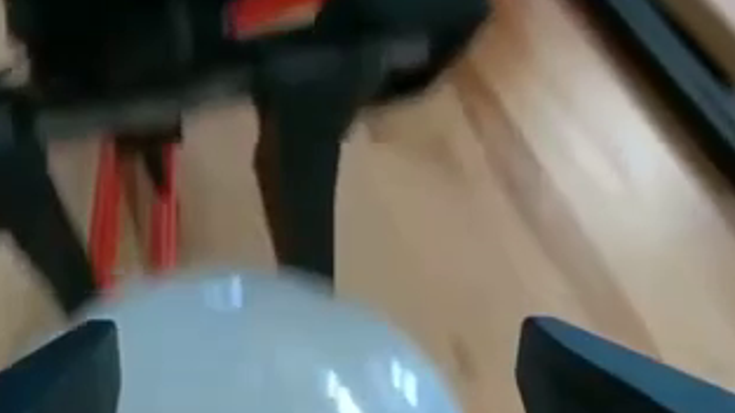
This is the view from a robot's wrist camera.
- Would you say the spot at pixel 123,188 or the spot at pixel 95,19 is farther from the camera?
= spot at pixel 123,188
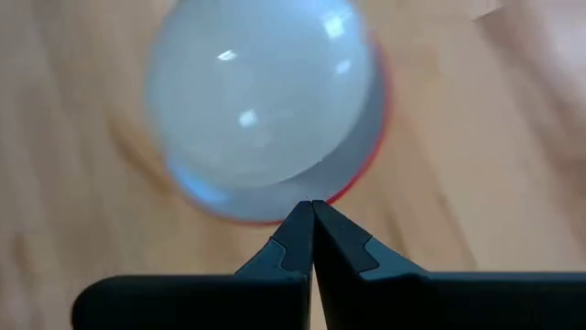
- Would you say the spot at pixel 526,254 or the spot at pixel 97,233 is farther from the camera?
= spot at pixel 97,233
